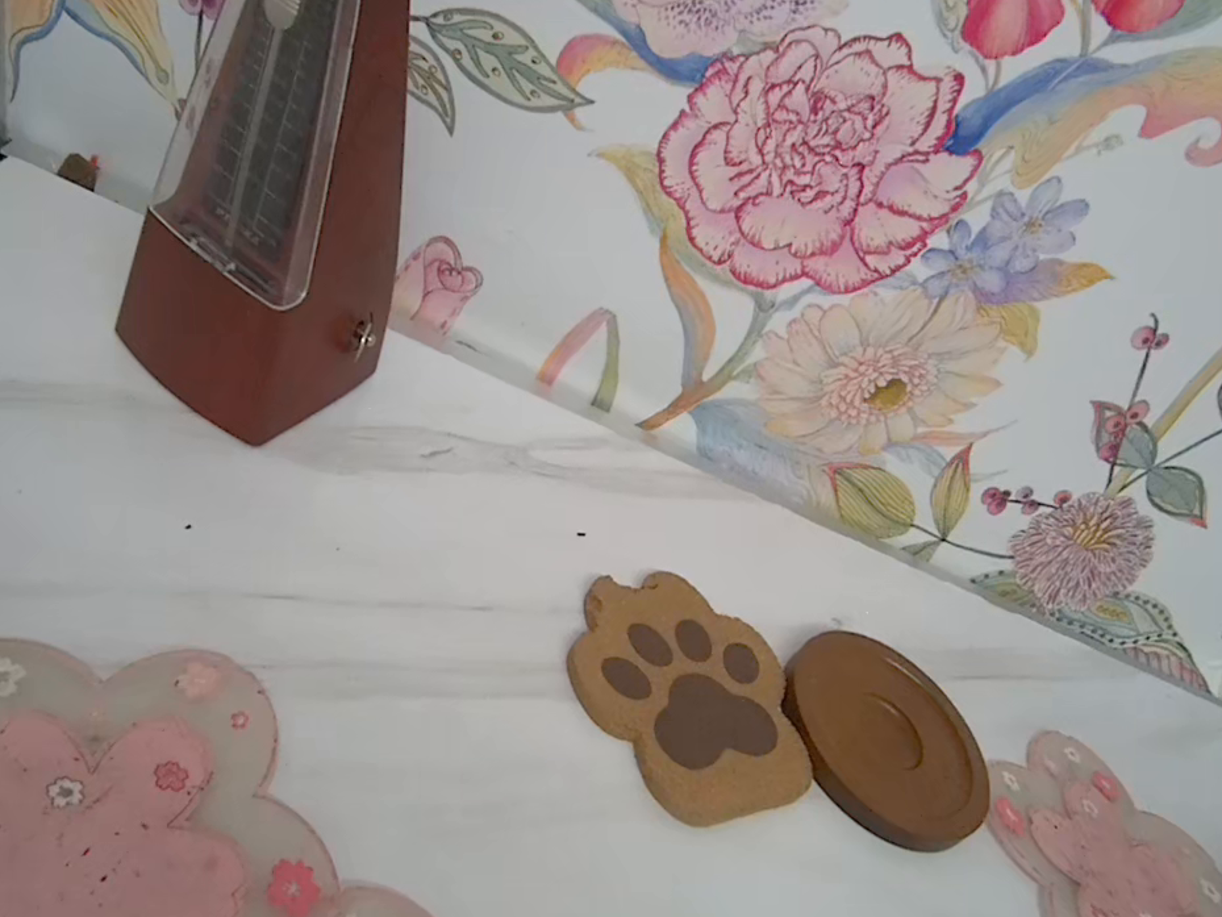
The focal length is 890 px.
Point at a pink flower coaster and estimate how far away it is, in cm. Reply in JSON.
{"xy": [79, 866], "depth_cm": 27.0}
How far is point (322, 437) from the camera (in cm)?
43.1
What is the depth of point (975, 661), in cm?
51.5
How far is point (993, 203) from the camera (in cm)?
47.0
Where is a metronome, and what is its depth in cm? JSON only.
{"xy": [255, 307], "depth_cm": 37.7}
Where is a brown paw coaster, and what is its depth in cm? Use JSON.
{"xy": [676, 674], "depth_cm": 41.0}
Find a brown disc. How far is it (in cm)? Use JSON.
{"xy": [887, 734], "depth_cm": 43.6}
